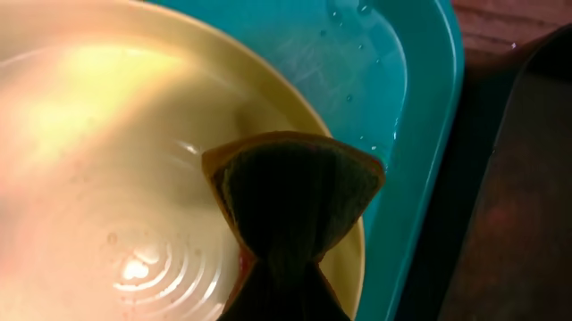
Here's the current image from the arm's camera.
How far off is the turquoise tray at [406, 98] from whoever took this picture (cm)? The distance from the camera to the turquoise tray at [406, 98] is 12.3 cm.
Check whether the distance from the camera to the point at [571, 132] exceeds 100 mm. yes
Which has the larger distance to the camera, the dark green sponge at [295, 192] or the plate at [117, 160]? Of the dark green sponge at [295, 192] and the plate at [117, 160], the more remote from the camera is the plate.
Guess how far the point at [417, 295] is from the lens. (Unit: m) The distance from the camera to the point at [417, 295] is 0.110 m.
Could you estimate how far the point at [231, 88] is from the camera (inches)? The range from the camera to the point at [231, 88] is 4.4 in.
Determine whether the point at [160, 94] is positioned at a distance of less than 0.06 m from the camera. no
